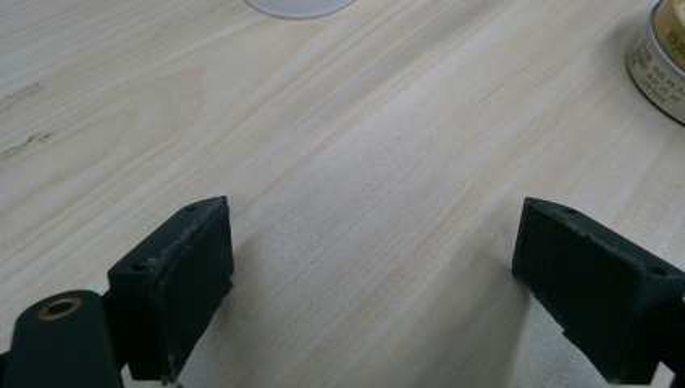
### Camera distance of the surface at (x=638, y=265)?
About 2.3 inches

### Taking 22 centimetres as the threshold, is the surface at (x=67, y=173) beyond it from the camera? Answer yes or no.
No

